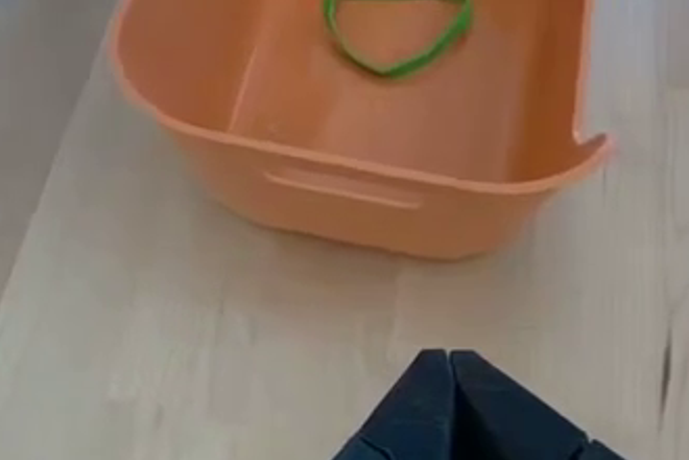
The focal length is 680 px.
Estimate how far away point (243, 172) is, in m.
0.201
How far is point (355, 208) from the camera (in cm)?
20.8
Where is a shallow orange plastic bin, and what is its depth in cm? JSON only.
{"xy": [479, 141], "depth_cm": 26.6}
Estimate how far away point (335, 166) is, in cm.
18.5
